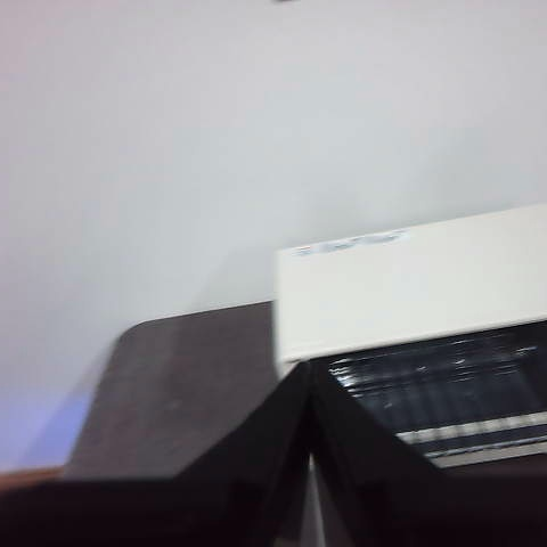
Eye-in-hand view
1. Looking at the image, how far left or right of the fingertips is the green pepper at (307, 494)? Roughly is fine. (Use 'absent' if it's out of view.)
absent
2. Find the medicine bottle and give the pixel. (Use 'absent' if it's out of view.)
absent
